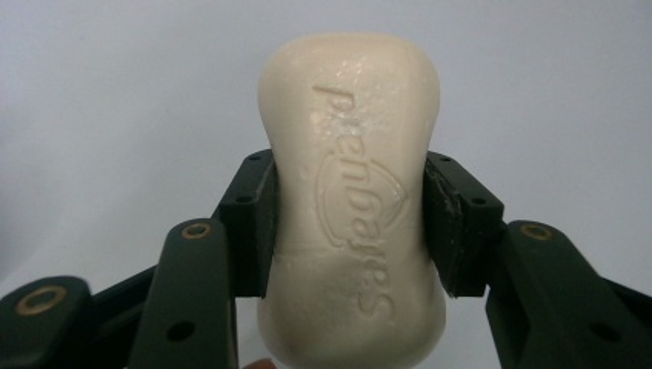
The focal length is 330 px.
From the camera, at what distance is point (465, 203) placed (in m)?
0.073

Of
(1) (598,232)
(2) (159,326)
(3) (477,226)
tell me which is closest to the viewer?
(2) (159,326)

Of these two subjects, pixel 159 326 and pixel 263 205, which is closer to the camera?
pixel 159 326

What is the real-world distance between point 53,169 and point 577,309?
207mm

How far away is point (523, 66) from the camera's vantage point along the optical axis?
7.84 inches

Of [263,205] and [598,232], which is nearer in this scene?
[263,205]

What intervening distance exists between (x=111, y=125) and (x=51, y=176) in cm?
3.6

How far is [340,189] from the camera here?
7.4cm

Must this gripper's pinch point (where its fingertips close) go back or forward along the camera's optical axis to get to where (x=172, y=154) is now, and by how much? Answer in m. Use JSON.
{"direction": "forward", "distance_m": 0.061}

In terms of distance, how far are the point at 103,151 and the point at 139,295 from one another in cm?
13.0

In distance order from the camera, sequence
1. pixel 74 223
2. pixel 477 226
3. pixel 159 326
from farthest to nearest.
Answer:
pixel 74 223 → pixel 477 226 → pixel 159 326

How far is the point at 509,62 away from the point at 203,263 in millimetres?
210

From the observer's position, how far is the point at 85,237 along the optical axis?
0.157 metres

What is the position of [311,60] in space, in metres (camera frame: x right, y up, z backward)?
(-0.003, 0.028, -0.074)

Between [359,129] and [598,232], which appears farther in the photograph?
[598,232]

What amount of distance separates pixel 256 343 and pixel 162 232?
6.9cm

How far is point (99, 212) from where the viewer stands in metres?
0.159

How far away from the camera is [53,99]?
0.555 ft

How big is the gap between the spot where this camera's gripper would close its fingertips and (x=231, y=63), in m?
0.112

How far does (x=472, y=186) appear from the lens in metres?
0.079

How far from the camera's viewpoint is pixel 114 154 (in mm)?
166

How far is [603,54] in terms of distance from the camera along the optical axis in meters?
0.207

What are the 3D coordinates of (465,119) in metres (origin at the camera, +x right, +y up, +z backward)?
(0.079, 0.037, -0.189)

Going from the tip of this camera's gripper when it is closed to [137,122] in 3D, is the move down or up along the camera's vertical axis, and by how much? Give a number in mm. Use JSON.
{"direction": "up", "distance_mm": 28}

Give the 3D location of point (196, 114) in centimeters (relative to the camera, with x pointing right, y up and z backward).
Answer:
(-6.8, 3.7, -17.4)

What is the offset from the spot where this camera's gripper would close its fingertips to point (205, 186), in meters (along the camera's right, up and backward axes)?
(-0.065, -0.006, -0.059)

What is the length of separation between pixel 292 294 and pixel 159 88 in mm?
149
